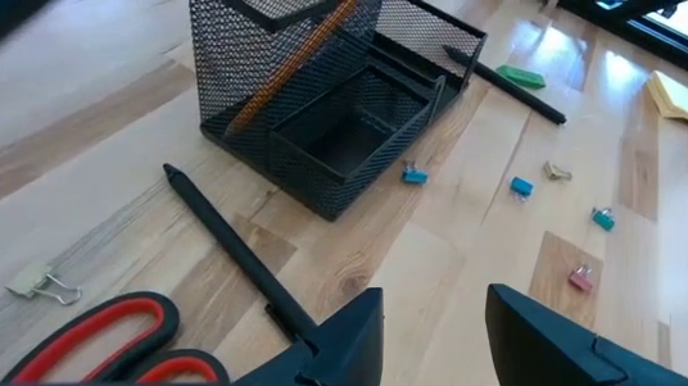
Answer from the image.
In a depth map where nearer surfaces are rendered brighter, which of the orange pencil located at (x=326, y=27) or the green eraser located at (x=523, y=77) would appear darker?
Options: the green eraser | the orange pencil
the green eraser
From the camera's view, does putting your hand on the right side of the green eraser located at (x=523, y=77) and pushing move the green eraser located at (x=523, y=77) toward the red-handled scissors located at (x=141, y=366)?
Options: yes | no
yes
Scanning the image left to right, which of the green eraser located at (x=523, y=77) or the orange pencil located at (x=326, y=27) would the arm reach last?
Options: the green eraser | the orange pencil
the green eraser
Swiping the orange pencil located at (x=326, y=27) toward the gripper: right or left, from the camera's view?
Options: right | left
right
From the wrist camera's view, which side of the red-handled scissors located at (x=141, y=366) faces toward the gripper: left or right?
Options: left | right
right
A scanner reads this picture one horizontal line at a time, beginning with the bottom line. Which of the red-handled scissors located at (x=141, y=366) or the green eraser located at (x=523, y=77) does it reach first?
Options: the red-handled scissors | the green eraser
the red-handled scissors
